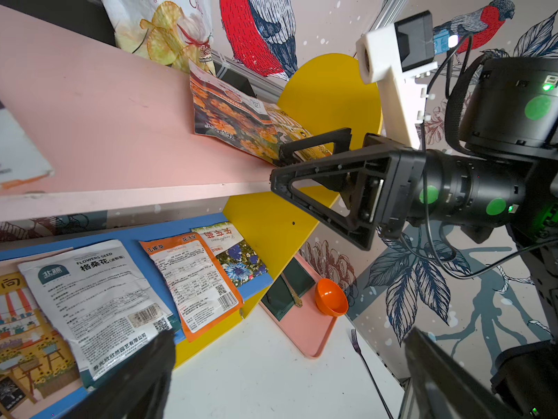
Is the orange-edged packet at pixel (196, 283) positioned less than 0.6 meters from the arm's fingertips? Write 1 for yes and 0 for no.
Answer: 1
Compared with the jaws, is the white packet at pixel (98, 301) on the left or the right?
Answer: left
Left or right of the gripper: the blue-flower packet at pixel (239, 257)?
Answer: left
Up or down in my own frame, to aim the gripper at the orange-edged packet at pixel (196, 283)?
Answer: down
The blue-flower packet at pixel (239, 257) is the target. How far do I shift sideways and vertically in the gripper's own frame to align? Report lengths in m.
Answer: left 0.105 meters, down 0.224 meters
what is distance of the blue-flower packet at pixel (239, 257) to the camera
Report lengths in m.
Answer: approximately 0.487 meters
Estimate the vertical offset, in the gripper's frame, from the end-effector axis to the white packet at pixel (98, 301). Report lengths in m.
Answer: down 0.145 meters
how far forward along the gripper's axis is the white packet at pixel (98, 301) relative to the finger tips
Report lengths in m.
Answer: approximately 0.148 meters
